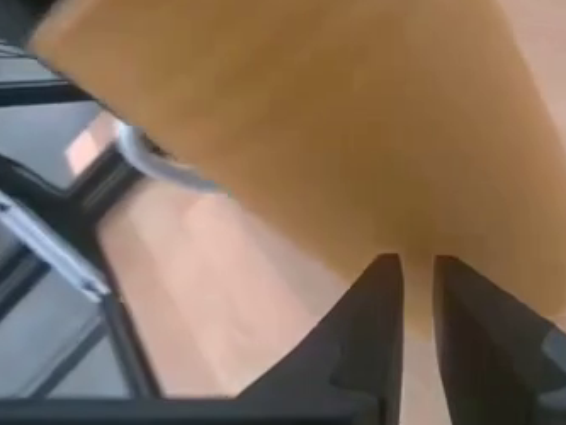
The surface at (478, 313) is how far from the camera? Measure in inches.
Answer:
approximately 3.1 in
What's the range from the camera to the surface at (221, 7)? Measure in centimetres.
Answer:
approximately 8.4 cm
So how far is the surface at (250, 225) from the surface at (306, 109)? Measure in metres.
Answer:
approximately 0.428 m
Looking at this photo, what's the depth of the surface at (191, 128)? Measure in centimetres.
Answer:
approximately 10.3 cm
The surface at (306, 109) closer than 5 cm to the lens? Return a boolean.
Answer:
false
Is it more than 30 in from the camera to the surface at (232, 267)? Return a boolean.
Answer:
false
